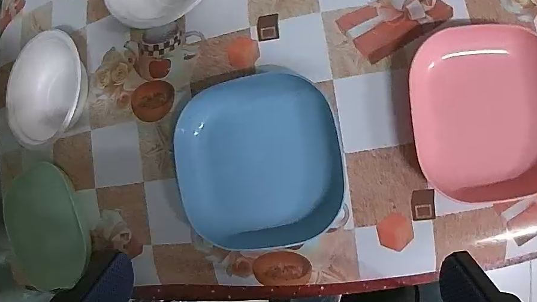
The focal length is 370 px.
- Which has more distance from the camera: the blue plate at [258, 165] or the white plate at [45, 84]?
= white plate
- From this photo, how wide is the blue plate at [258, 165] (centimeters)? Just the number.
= 13.6
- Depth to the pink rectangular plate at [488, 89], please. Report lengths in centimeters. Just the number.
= 26.1
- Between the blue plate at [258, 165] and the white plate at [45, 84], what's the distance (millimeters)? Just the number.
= 275
